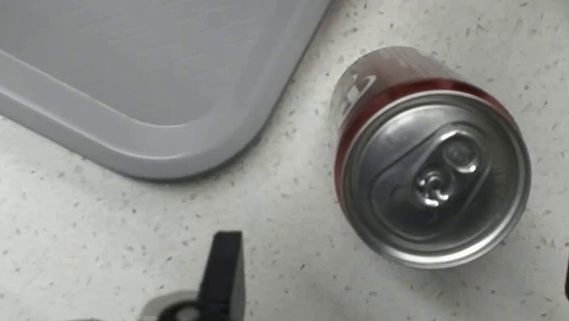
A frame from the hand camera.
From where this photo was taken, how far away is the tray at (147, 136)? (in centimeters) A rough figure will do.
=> 27 cm
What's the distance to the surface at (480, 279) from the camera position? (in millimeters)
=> 292 mm
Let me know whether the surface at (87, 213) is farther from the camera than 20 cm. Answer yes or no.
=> yes
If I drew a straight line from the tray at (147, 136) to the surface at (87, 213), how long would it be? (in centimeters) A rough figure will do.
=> 5 cm
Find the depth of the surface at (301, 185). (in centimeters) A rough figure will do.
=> 28 cm
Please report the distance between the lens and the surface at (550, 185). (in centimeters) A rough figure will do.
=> 28 cm
